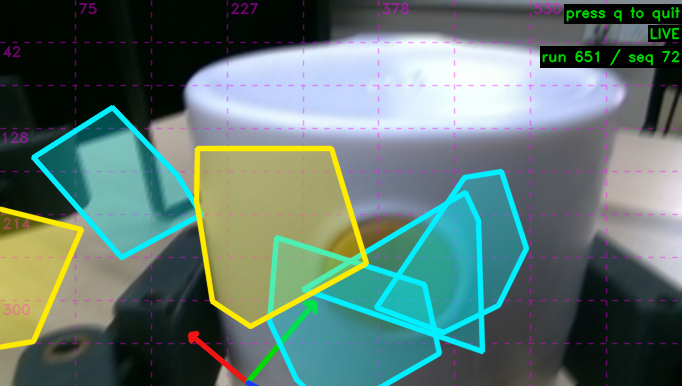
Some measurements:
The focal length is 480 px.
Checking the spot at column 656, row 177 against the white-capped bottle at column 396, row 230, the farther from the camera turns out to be the spot at column 656, row 177.
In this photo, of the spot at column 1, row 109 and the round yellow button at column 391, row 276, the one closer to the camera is the round yellow button at column 391, row 276.
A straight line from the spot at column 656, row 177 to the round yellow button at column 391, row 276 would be 15.2in long.
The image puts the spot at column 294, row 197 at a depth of 2.2in.
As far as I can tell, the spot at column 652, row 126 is 34.4in from the camera.
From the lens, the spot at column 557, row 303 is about 2.6in away.
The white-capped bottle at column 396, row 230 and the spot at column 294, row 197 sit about 0.5in from each other.
